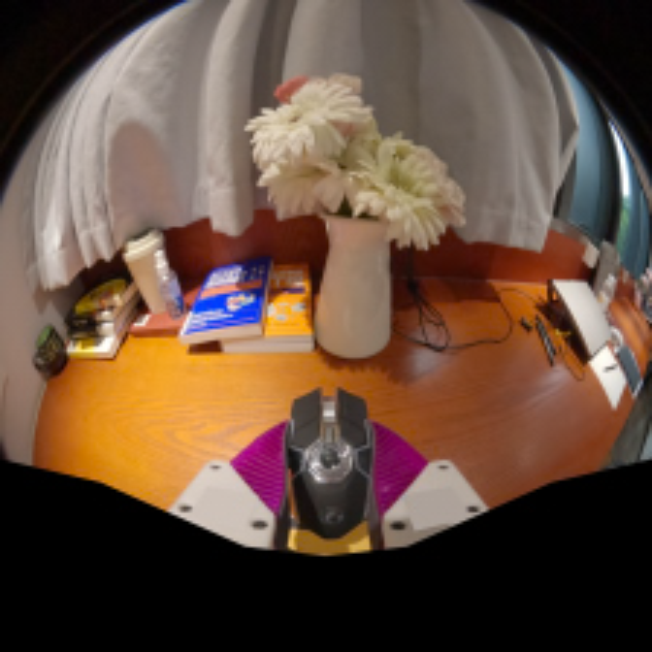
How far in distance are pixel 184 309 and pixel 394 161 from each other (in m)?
0.43

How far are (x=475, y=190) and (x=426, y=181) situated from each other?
0.20 metres

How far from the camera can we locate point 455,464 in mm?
260

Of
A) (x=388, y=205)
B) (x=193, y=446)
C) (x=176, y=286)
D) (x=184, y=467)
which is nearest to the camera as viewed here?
(x=388, y=205)

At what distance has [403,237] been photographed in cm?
20.2

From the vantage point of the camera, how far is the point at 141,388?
33.3cm

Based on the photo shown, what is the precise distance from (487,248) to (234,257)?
2.027ft

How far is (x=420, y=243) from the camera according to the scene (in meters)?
0.21

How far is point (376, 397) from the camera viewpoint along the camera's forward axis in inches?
13.54

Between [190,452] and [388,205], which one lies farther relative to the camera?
[190,452]

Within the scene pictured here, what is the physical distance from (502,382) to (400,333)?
0.685ft

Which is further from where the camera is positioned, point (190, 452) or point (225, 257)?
point (225, 257)

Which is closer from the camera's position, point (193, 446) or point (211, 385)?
point (193, 446)

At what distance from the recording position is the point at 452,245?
0.53 m

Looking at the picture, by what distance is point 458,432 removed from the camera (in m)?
0.29

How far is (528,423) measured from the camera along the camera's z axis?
0.28 meters

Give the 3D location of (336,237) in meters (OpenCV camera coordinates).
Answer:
(0.011, -0.105, 0.293)

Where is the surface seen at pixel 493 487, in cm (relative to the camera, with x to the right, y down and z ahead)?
(21.8, 21.3, 22.2)

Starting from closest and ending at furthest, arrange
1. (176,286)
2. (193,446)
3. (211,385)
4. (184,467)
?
(184,467) < (193,446) < (211,385) < (176,286)

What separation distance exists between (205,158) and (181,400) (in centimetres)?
42.0

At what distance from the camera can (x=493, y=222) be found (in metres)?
0.34

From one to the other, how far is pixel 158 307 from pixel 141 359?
0.11 metres

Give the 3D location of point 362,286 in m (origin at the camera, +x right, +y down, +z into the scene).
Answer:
(0.047, -0.050, 0.330)
